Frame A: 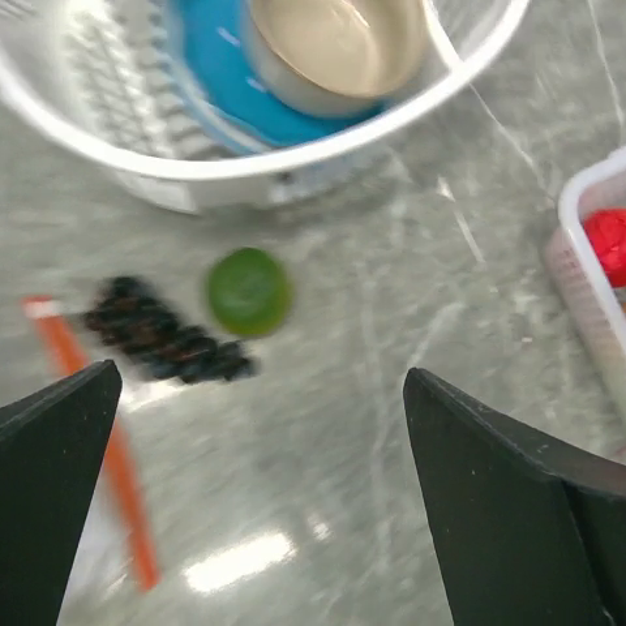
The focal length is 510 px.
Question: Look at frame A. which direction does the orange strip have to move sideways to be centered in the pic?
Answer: Right.

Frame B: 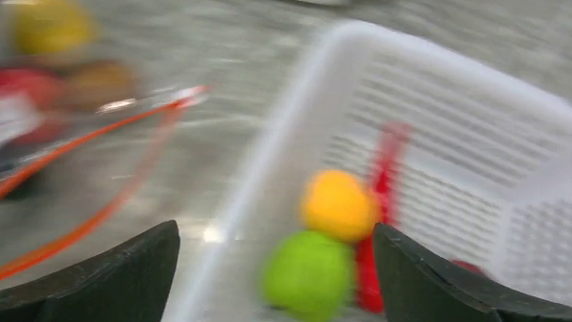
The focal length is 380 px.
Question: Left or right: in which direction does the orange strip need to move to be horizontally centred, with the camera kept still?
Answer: Right.

